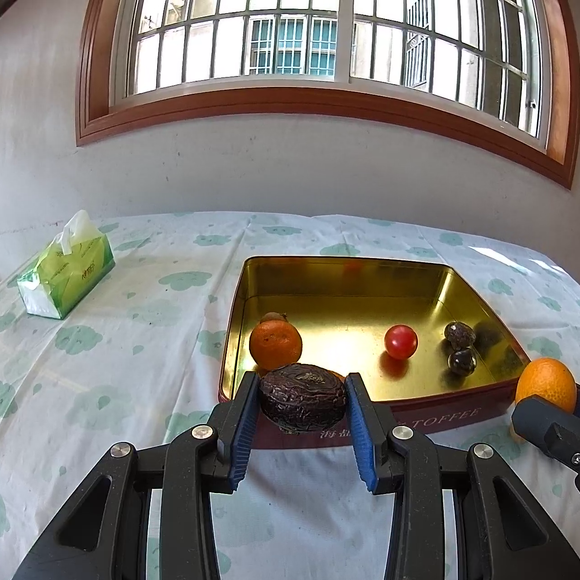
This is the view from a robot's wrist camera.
Suppose the dark wrinkled passion fruit at [300, 397] slid a tiny bit left within the picture. Would its on-screen distance from the red tomato at [401, 340] grow?
(A) no (B) yes
Answer: B
If the red tomato at [401, 340] stays put and the dark wrinkled passion fruit at [300, 397] is nudged so they touch, which way is the dark wrinkled passion fruit at [300, 397] nudged, left or right, as the camera sees it?
(A) right (B) left
Answer: A
Suppose a leash fixed at the camera lets a toy go as far as the red tomato at [401, 340] at most. Could the toy get to the dark wrinkled passion fruit at [300, 397]?
(A) yes (B) no
Answer: A
If you moved straight from the lens to each object at the same pace, which trip, to the dark wrinkled passion fruit at [300, 397] or the red tomato at [401, 340], would be slower?
(A) the dark wrinkled passion fruit (B) the red tomato
Answer: B
